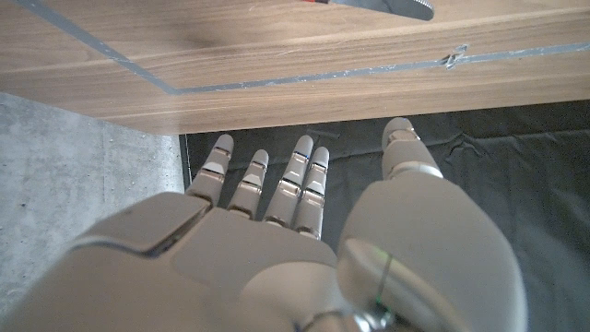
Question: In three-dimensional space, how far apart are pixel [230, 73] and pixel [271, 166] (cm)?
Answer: ~32.6 cm

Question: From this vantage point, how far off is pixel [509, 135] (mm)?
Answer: ~529 mm

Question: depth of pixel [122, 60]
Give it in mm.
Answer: ~242 mm

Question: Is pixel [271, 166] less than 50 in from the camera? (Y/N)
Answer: Y

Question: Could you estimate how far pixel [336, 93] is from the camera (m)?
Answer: ~0.378 m

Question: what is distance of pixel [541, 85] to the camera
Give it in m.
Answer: ~0.403 m

